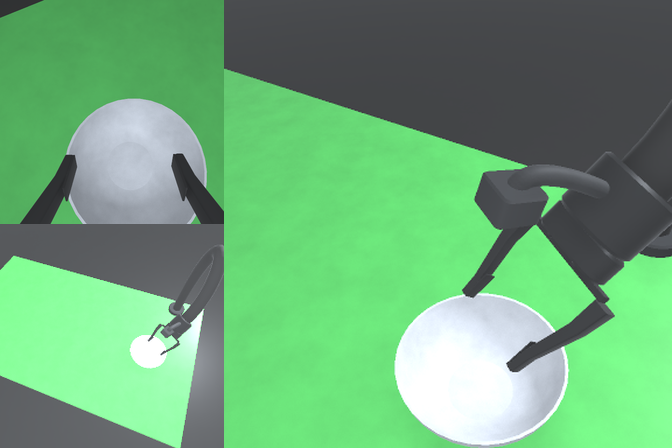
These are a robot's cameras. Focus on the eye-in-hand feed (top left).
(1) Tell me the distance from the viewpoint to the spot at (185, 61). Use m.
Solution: 0.331
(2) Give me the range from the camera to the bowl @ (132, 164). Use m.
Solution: 0.274
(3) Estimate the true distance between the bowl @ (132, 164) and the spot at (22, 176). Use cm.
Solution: 16.4
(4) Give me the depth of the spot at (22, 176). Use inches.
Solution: 10.5
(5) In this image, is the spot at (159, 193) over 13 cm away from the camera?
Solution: Yes
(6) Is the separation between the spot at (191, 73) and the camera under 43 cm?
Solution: Yes
